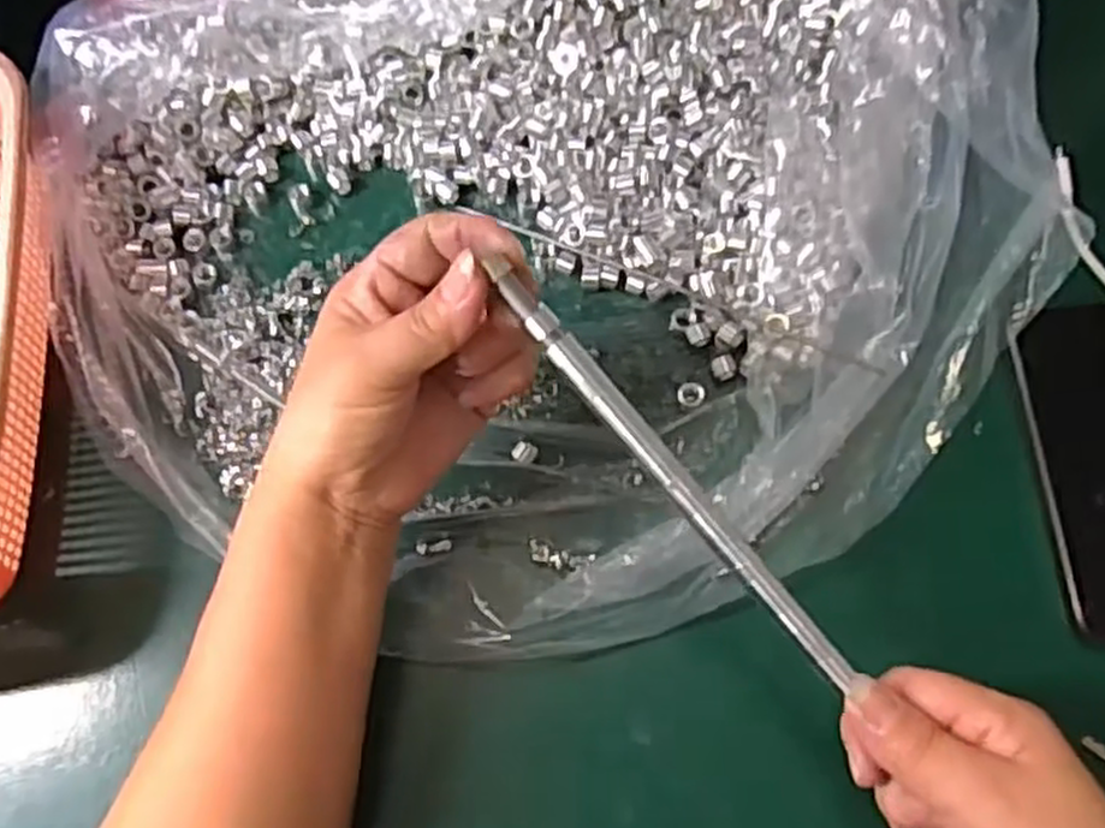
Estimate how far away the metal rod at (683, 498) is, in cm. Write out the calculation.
Edge pixels: (484, 258), (850, 693)
True size ≈ 20.8 cm
Size in pixels = sqrt((850 - 484)^2 + (693 - 258)^2) = 568 px
Focal length ≈ 910 px
Distance from the camera = focal length * true size / size in pixels = 910 * 20.8 / 568 = 33.3 cm
